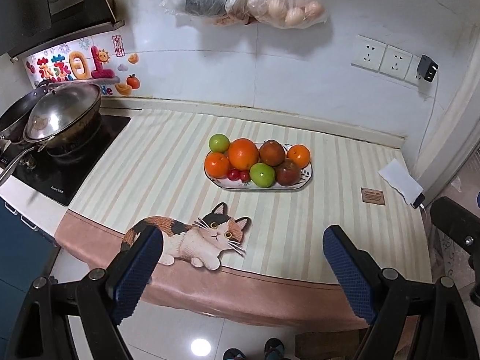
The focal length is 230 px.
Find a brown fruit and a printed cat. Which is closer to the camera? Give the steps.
Brown fruit: at (271, 153), depth ≈ 50.2 cm
Printed cat: at (200, 242), depth ≈ 45.3 cm
Compare the depths: 45.3 < 50.2
Answer: printed cat
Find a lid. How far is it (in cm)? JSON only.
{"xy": [67, 101], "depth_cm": 52.3}
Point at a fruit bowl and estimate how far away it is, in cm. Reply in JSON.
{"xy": [224, 182], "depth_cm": 54.7}
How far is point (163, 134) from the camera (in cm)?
68.7
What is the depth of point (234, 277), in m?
0.403
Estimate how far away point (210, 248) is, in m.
0.445
